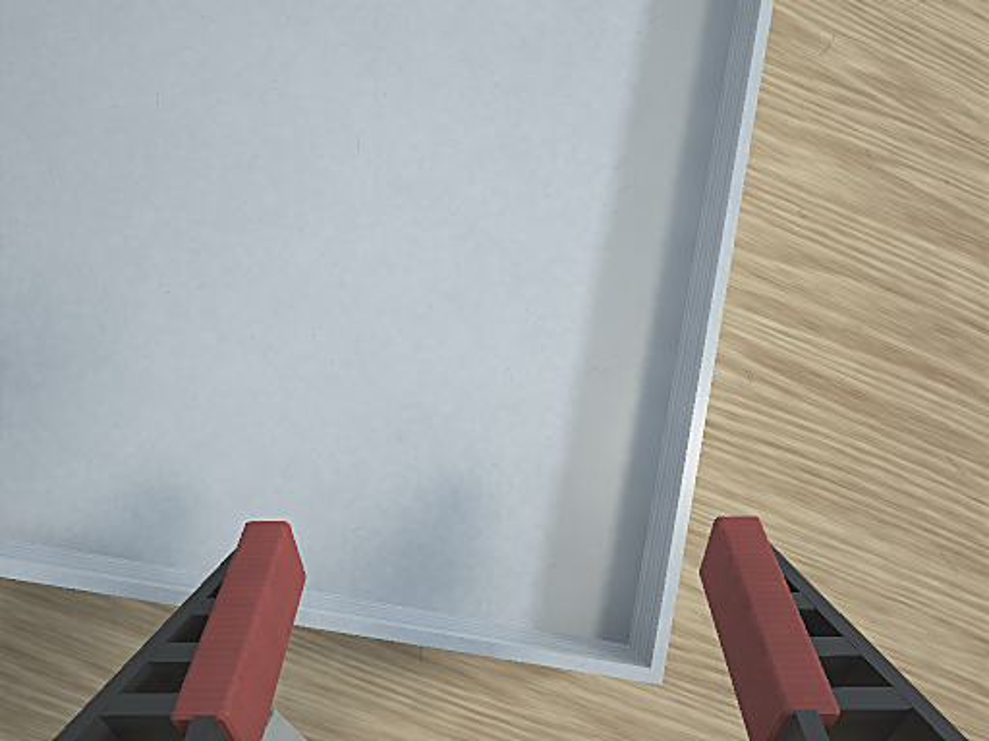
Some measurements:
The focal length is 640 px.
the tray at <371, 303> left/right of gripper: left
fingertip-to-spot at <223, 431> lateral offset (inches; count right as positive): -3
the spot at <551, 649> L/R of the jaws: right
